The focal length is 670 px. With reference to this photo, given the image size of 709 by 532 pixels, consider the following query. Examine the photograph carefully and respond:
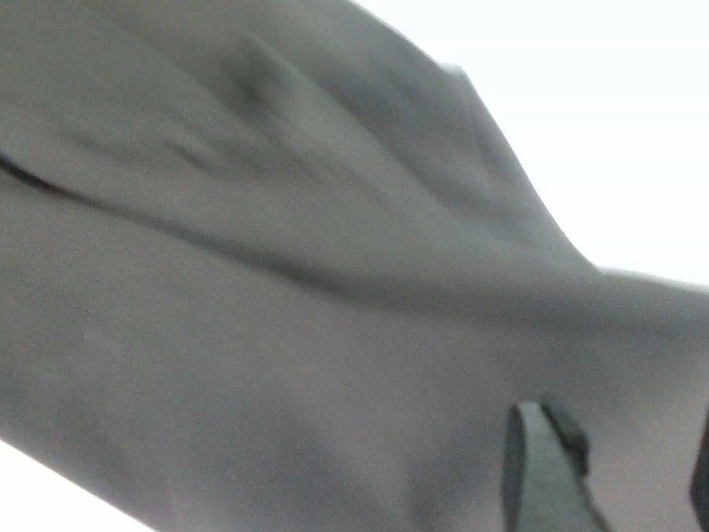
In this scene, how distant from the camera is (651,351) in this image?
26.8cm

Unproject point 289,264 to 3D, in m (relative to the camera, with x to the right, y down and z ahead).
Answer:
(-0.028, 0.000, 0.289)

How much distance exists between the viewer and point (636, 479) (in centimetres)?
25.9

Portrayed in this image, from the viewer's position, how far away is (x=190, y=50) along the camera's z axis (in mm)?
306

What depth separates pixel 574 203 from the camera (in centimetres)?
27.8

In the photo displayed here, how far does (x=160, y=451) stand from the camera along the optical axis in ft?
0.92

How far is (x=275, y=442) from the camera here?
279mm

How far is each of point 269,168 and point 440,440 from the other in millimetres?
138

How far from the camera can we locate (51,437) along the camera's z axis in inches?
11.00

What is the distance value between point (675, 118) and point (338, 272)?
0.517 feet

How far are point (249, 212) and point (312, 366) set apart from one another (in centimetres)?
7.2

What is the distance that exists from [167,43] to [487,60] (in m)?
0.14

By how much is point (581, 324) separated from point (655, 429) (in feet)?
0.16

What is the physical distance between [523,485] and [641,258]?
211 millimetres

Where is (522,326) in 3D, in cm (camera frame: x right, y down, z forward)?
(7.0, 2.5, 27.5)

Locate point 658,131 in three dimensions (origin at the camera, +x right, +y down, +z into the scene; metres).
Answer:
(0.129, -0.057, 0.283)

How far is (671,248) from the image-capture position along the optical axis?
0.27 m

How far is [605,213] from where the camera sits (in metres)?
0.28
